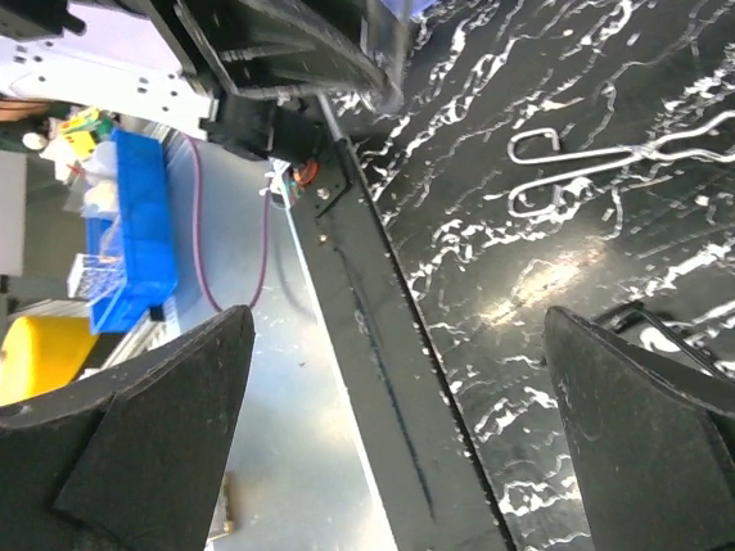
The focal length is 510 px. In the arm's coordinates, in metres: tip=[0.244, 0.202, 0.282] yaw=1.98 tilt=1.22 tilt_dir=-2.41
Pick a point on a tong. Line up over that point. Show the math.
Tong: at (634, 154)
Where the gripper would land: (655, 343)
Error right in the image ≈ 0.002 m
Error up in the image ≈ 0.141 m
Image right, in the arm's axes = (cos(yaw), sin(yaw)) = (cos(1.98), sin(1.98)) = (-0.398, 0.917)
Image up, in the arm's axes = (-sin(yaw), cos(yaw)) = (-0.917, -0.398)
Move = error right * image right + error up * image up = 0.002 * (-0.398, 0.917) + 0.141 * (-0.917, -0.398) = (-0.130, -0.054) m
New position = tip + move = (0.244, 0.202) + (-0.130, -0.054) = (0.114, 0.148) m
Distance to move = sqrt((-0.130)^2 + (-0.054)^2) = 0.141 m
Lined up to begin with (within 0.02 m)? 0.141 >= 0.02, so no
